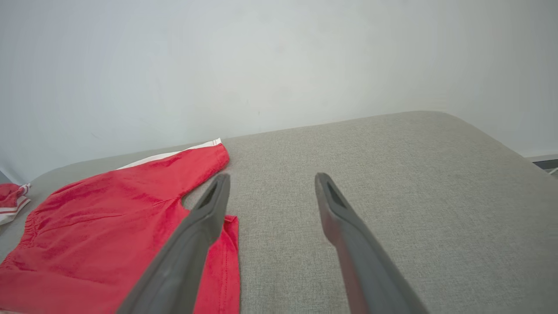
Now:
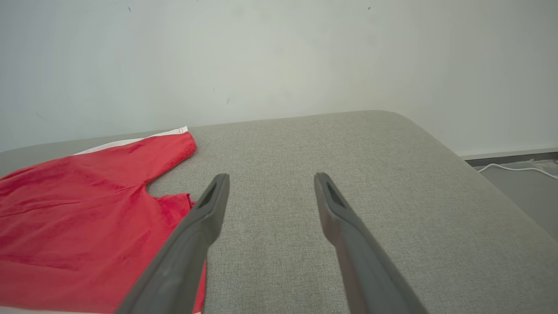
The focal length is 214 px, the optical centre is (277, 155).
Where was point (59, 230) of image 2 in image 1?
[101, 243]
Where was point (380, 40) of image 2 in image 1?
[420, 35]
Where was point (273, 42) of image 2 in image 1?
[302, 48]
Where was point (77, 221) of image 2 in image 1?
[117, 234]
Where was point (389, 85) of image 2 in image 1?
[432, 82]
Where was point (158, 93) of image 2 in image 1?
[193, 108]
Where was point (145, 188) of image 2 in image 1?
[180, 201]
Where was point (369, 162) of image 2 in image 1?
[418, 170]
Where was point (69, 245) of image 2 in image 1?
[109, 258]
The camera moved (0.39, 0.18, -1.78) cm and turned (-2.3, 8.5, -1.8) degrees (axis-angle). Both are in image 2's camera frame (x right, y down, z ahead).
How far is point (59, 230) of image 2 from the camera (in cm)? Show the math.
Match in image 1: (101, 243)
Lens distortion: too large to triangulate
Estimated depth ≈ 23.7 cm
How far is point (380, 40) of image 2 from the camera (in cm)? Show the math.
Match in image 1: (420, 35)
Lens distortion: small
Corrected for the turn = (420, 35) rotated by (2.3, -8.5, 1.8) degrees = (384, 38)
Shift in x = 384 − 380 = 4 px, too small to triangulate
Estimated depth ≈ 53.5 cm
